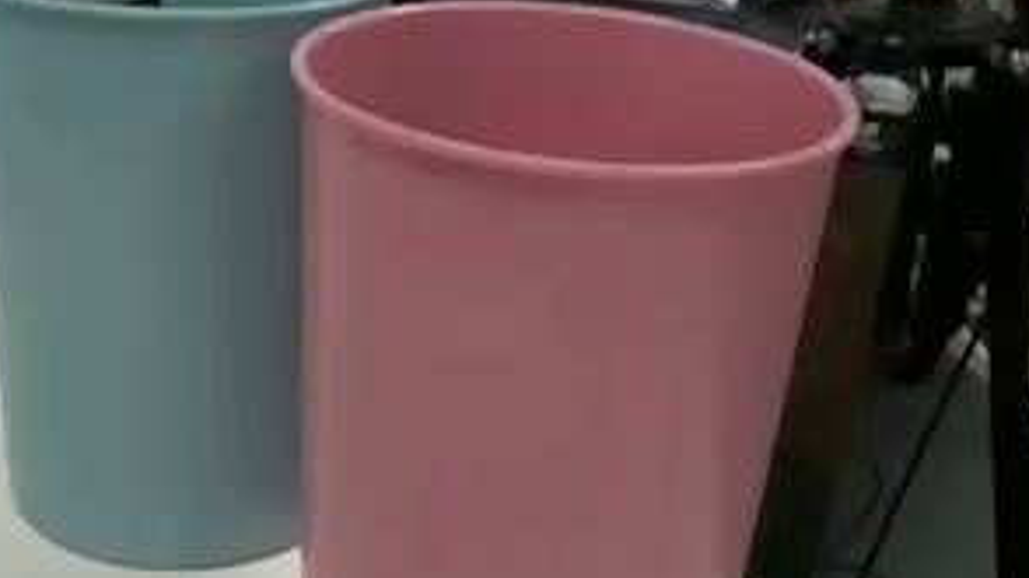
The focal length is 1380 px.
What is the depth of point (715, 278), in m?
0.352
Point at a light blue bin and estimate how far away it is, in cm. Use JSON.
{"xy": [141, 218], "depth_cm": 46.5}
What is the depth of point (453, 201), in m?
0.343
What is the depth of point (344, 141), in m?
0.359
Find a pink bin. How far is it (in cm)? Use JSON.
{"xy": [554, 327], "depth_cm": 35.2}
